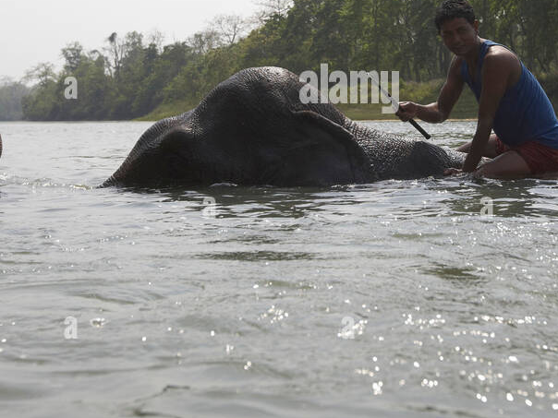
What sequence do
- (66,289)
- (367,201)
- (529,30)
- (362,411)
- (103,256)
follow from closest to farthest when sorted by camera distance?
(362,411), (66,289), (103,256), (367,201), (529,30)

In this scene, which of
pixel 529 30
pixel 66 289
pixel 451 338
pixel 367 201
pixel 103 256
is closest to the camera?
pixel 451 338

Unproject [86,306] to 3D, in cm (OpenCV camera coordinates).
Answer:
(-69, 35, 317)

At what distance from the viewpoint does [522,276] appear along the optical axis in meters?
3.43

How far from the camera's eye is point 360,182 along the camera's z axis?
7366mm

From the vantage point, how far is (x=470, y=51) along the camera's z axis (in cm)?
695

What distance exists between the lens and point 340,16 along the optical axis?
53147 mm

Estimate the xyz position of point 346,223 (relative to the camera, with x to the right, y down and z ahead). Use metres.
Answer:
(0.40, 0.09, 5.00)

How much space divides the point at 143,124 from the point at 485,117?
54147 millimetres

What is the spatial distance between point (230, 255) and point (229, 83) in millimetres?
3458

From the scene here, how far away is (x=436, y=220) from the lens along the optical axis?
496cm

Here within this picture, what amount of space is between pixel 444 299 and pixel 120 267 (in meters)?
1.53

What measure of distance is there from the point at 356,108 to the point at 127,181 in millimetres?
37888

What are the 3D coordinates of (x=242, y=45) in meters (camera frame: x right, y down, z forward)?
(-3.02, -13.56, 69.80)

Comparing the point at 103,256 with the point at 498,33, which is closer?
the point at 103,256

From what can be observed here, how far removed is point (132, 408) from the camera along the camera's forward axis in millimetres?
2134

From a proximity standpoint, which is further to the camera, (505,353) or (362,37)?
(362,37)

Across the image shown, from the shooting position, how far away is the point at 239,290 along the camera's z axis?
336 centimetres

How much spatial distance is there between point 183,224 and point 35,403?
3.01 m

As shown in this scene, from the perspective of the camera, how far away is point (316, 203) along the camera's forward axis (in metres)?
6.02

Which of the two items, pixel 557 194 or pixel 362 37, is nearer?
pixel 557 194

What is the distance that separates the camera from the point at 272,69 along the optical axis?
23.7 feet

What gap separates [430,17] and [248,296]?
46.7 meters
